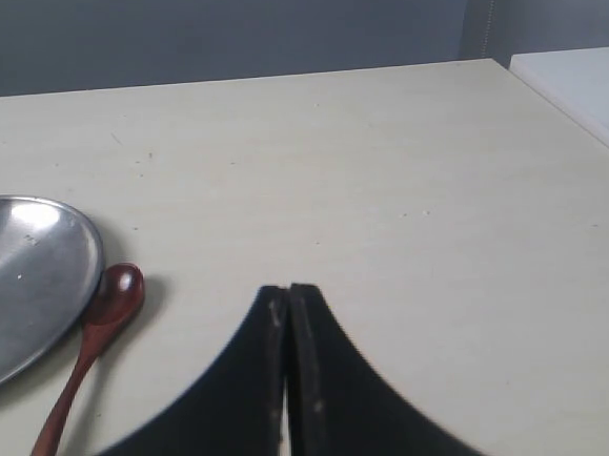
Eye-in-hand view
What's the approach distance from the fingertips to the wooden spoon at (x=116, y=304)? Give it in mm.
around 190 mm

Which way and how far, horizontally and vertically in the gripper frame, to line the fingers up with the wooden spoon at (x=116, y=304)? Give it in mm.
left: 112 mm, then down: 120 mm

